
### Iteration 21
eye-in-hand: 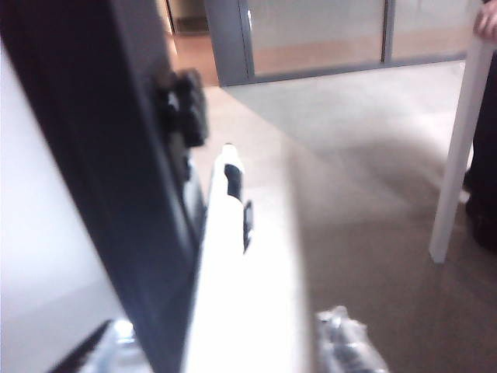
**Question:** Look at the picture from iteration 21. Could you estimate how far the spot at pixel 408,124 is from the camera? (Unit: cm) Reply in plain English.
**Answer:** Roughly 197 cm from the viewpoint.


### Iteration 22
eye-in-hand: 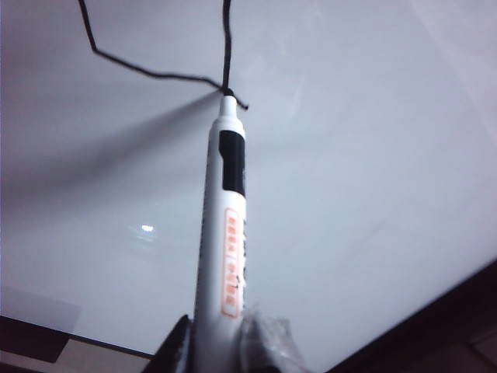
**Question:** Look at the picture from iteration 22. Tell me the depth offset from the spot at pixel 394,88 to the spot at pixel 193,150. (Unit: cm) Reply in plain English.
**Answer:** The spot at pixel 193,150 is 4 cm farther back.

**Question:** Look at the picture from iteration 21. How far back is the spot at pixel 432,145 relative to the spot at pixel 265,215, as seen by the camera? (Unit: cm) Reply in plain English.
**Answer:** The spot at pixel 432,145 is 30 cm farther back.

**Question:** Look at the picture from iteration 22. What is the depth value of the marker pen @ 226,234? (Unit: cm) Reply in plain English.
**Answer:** That's 10 cm.

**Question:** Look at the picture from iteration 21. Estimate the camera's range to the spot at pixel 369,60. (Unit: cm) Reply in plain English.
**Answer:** About 268 cm from the camera.

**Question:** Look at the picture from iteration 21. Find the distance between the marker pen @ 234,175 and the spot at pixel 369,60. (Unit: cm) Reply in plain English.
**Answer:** About 283 cm.

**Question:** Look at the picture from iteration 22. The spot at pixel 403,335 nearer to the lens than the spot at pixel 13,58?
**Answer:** No.

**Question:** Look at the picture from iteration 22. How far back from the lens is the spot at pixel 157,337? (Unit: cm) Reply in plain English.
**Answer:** Close to 41 cm.

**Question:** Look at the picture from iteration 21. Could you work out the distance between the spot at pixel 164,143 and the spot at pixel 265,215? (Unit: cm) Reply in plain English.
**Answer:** approx 138 cm

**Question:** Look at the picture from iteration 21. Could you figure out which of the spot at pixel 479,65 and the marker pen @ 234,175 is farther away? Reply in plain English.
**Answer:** It would be the spot at pixel 479,65.

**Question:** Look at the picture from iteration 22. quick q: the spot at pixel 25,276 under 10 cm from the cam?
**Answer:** No.

